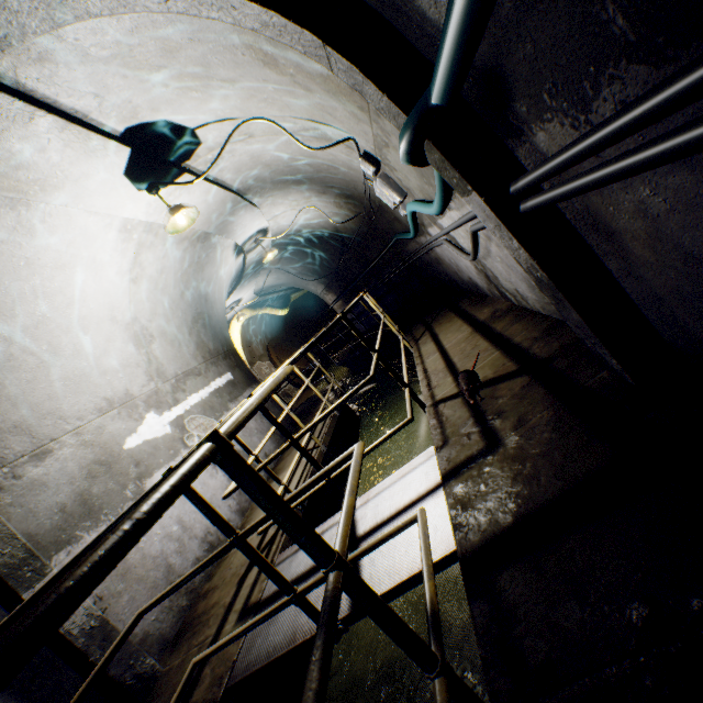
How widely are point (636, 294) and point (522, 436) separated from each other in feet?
3.09

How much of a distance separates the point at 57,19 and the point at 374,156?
273cm

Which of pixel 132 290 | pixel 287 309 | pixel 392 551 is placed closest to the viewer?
pixel 392 551

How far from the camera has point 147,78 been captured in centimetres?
279

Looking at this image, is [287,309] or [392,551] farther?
[287,309]

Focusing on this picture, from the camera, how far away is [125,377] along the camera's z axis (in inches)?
187

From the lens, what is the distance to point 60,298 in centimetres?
389

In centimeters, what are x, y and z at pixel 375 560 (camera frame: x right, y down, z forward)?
(15, 129, 216)

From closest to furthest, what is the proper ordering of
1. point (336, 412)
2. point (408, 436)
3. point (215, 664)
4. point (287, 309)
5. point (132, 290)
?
point (215, 664)
point (132, 290)
point (408, 436)
point (336, 412)
point (287, 309)

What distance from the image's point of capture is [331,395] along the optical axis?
788cm

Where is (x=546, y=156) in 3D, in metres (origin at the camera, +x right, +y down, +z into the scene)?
(0.77, -0.77, 1.38)

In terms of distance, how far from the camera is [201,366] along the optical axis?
20.9 ft

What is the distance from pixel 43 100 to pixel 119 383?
10.3 feet

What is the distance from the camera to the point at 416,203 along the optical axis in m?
3.66

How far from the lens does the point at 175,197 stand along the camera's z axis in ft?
14.8

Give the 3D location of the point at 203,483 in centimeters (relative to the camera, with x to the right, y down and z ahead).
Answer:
(-204, 183, 486)

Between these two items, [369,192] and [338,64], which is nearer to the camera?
[338,64]

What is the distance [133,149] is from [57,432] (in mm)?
2979

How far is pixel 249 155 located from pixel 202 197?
89cm

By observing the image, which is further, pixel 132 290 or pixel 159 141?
pixel 132 290

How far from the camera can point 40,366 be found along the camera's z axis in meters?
3.69

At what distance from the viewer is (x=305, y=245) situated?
10078mm

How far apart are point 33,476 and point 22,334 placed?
1.39 m
